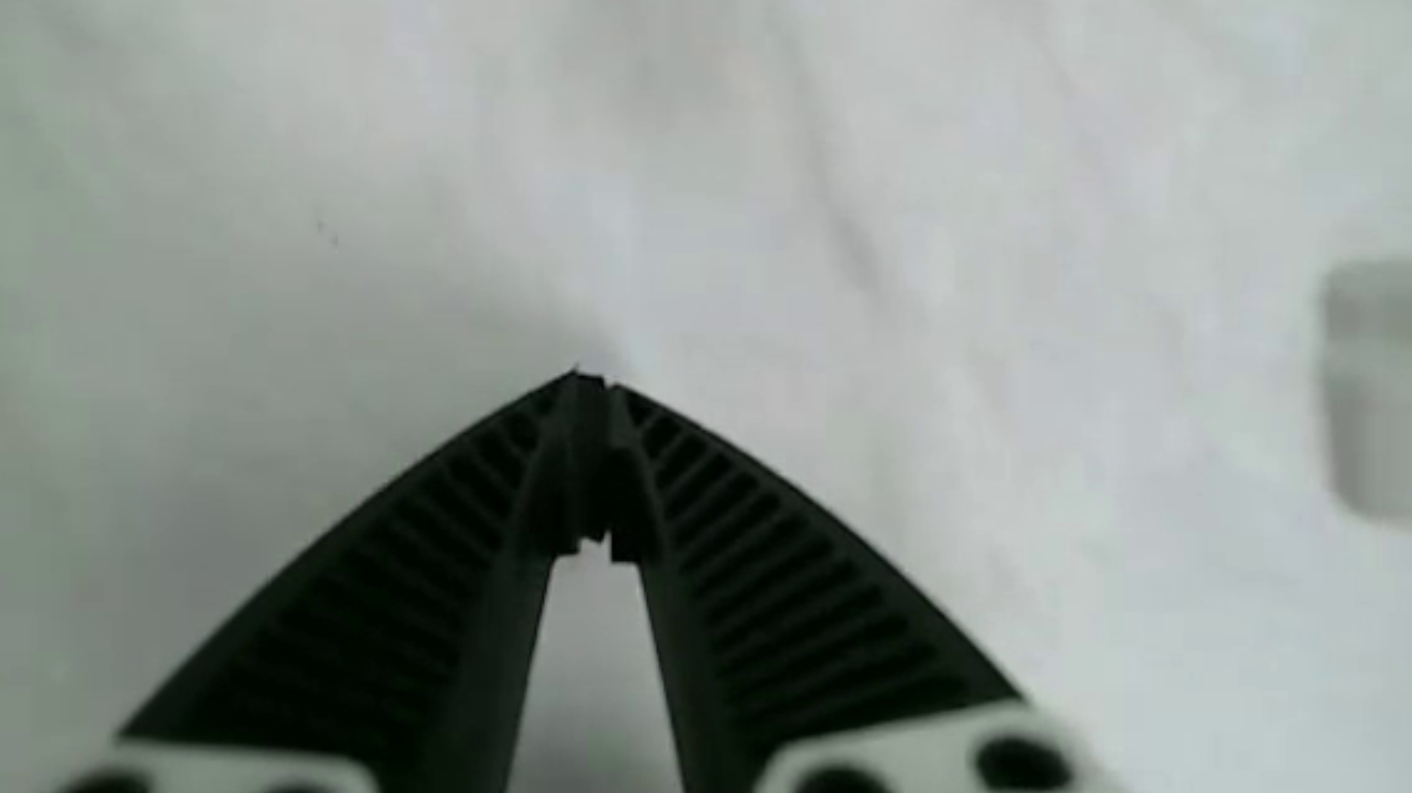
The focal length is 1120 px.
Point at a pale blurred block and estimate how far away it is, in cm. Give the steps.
Pixel: (1393, 389)
Edge pixels: (1390, 262), (1390, 520)
Size in the image = 520 − 262 = 258 px
True size ≈ 3.0 cm
Distance = focal length × true size / size in the image = 1120 × 3.0 / 258 = 13.0 cm
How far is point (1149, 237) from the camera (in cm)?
12.2
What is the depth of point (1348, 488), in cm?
12.6
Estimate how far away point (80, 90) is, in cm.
13.1
